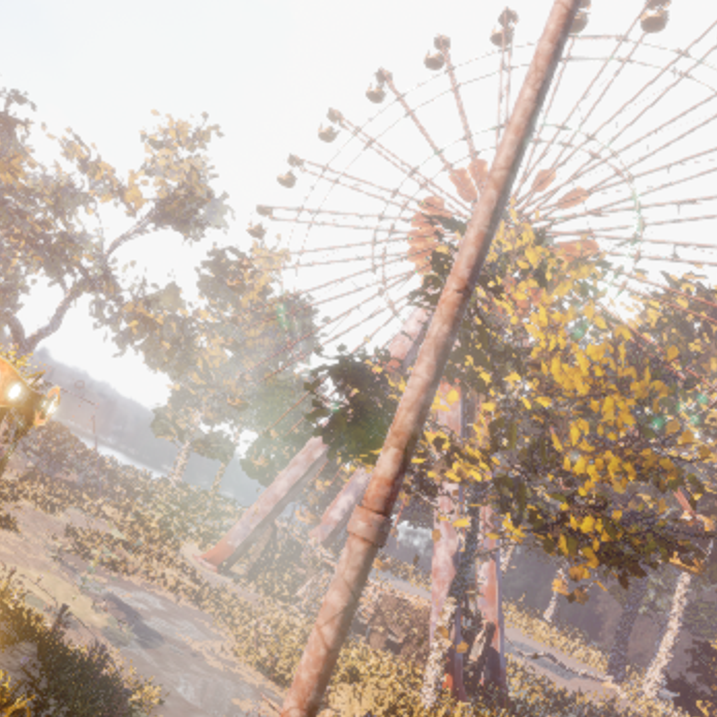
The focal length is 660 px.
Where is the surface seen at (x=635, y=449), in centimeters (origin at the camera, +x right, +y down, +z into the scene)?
(921, 295, 2459)

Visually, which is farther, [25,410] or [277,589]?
[277,589]

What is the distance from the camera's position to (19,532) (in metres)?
24.1

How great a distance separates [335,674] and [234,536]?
57.8ft

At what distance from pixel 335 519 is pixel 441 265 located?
25.5 metres

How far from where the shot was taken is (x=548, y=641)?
7481cm

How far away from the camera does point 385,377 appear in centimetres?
2682

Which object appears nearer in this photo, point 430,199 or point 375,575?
point 430,199

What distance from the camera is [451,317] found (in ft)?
12.2

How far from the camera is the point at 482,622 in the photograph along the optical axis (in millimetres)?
39882

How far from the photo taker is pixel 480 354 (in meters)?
21.3

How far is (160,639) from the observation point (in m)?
21.8

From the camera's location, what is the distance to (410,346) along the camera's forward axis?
42609mm

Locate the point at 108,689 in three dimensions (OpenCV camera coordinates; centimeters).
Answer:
(-516, 669, 1352)

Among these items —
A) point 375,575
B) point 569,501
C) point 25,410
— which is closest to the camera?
point 25,410

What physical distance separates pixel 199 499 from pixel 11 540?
55.7 m

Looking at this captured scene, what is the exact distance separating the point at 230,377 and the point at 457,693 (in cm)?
4788

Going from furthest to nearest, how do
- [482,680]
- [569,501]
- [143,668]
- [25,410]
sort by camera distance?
[482,680] → [569,501] → [143,668] → [25,410]

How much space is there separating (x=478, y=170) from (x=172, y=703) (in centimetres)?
4117

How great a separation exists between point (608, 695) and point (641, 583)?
12.2 meters

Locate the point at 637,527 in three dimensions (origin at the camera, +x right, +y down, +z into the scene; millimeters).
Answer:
(8877, 5389, 23817)

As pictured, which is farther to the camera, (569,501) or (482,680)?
(482,680)

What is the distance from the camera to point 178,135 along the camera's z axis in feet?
209
